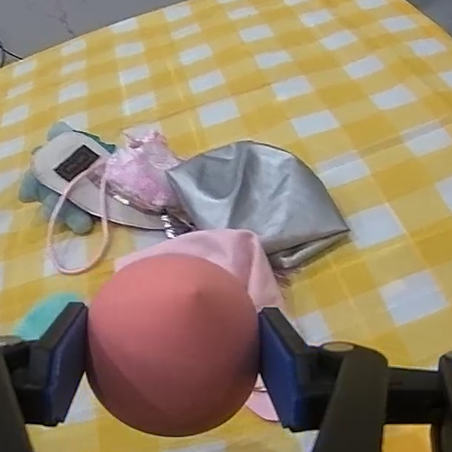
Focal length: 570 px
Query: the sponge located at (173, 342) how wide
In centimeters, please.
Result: 3.8
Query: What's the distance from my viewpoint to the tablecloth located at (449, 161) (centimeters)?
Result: 31.7
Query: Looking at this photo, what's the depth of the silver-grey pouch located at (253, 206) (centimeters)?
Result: 30.0
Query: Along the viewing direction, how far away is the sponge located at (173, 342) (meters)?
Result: 0.115
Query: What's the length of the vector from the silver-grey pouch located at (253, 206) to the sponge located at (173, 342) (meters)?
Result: 0.192
